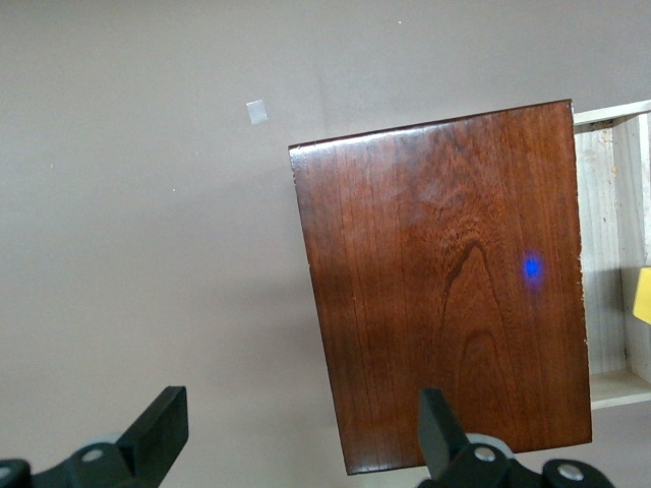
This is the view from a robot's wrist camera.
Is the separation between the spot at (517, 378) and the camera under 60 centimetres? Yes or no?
Yes.
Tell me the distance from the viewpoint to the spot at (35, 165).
About 57.1 centimetres.
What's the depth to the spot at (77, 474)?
About 9.9 centimetres.
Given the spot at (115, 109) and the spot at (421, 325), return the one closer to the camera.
The spot at (421, 325).
